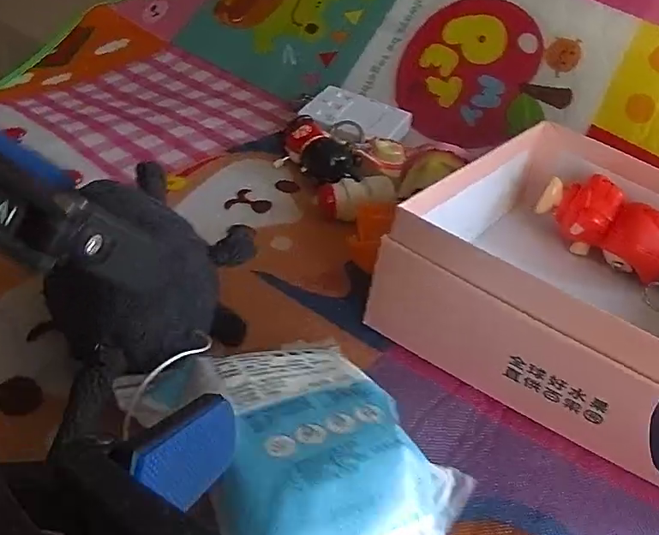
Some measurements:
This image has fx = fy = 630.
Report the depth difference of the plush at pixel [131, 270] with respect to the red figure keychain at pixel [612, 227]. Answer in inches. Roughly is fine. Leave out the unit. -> -7
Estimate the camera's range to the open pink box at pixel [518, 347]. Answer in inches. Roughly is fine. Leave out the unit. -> 10
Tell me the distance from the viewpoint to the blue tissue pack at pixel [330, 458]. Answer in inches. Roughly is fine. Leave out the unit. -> 7
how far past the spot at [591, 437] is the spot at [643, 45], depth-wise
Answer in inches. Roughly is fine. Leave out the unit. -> 7
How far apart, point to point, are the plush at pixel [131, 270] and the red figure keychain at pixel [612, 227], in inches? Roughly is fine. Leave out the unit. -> 12
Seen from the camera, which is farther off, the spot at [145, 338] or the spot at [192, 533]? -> spot at [145, 338]
